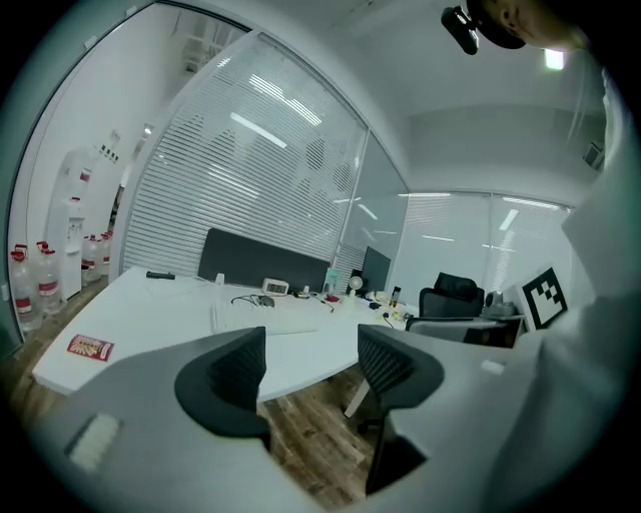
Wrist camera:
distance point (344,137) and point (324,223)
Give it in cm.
78.3 cm

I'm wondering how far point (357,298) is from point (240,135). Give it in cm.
138.9 cm

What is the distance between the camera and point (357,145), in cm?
119.6 cm

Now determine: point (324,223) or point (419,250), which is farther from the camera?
Point (419,250)

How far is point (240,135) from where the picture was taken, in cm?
60.8 cm

